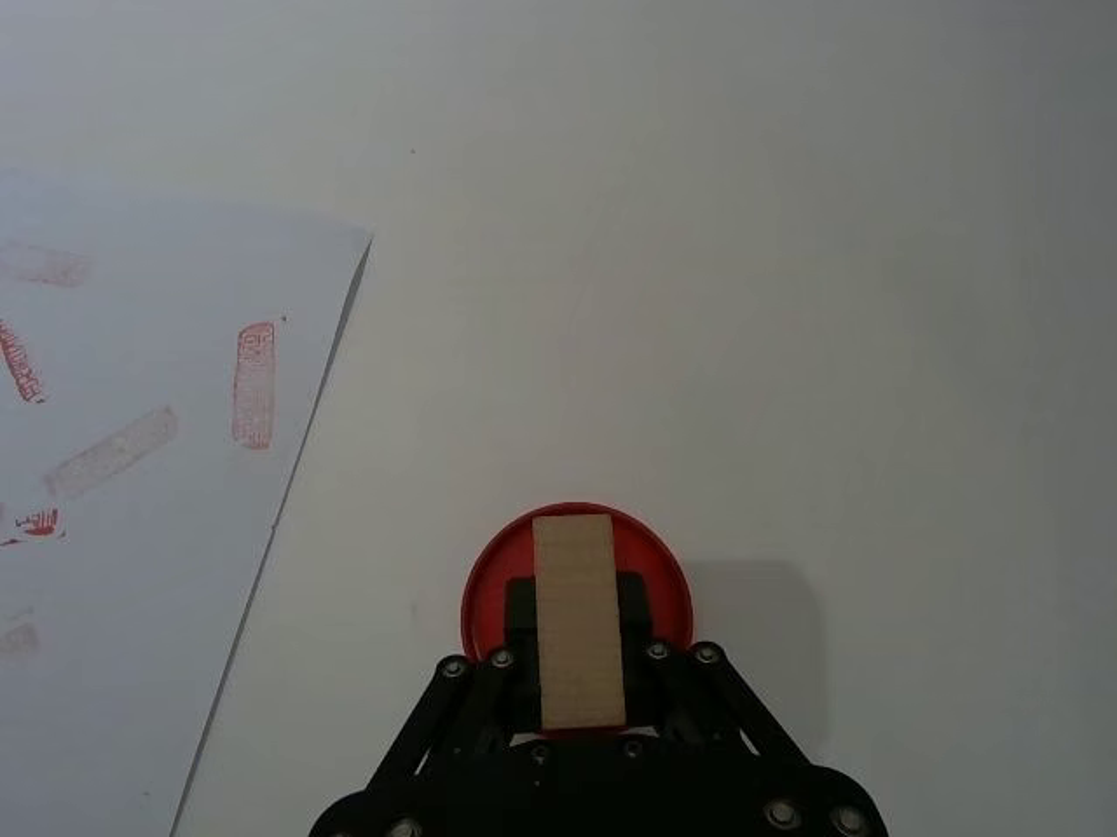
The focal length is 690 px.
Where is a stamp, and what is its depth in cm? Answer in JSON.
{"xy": [253, 375], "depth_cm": 23.2}
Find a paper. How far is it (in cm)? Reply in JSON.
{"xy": [168, 326], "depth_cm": 23.7}
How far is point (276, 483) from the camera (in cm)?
22.4
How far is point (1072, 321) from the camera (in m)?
0.245
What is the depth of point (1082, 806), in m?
0.201
